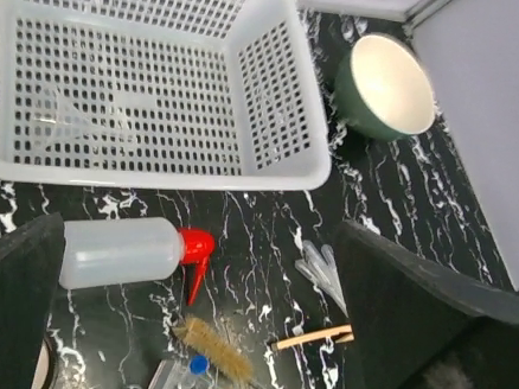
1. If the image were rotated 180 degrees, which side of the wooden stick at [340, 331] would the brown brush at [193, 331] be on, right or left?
right
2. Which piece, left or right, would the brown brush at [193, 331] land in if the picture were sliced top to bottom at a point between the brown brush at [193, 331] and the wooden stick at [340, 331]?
left
